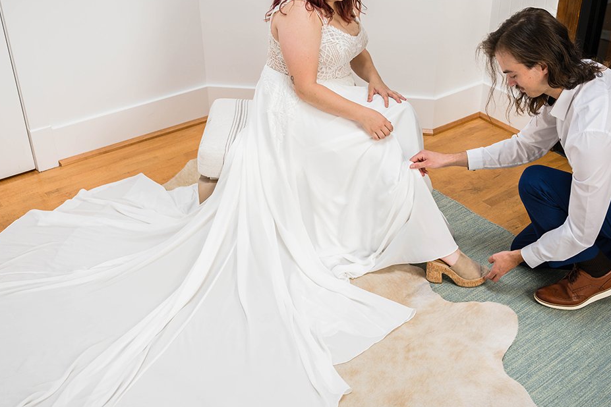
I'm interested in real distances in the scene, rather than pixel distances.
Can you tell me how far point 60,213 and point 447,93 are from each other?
2053 millimetres

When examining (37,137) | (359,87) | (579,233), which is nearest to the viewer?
(579,233)

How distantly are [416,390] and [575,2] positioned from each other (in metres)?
2.09

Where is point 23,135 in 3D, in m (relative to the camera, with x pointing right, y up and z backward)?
(-1.36, 0.33, -3.51)

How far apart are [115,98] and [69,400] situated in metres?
1.93

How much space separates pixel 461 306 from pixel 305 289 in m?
0.57

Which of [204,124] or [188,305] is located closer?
[188,305]

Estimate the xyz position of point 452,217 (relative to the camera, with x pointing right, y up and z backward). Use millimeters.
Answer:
(658, -60, -3192)

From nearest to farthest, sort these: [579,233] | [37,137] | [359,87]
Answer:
[579,233]
[359,87]
[37,137]

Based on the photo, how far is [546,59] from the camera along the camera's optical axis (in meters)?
2.28

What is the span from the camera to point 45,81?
3.46 metres

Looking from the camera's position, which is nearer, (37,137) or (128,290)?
(128,290)

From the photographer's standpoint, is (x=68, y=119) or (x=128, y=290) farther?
(x=68, y=119)

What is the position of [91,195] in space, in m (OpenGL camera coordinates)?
(-0.98, 0.04, -3.31)

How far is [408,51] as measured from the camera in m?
3.64

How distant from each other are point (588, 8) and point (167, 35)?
82.3 inches

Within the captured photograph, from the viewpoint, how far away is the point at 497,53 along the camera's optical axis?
7.72 ft

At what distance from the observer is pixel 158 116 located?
3914 mm

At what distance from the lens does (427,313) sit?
2.58m

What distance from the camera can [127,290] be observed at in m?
2.59

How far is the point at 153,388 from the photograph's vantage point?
2237 mm

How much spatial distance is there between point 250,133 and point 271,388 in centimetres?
95

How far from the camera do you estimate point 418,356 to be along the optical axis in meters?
2.39
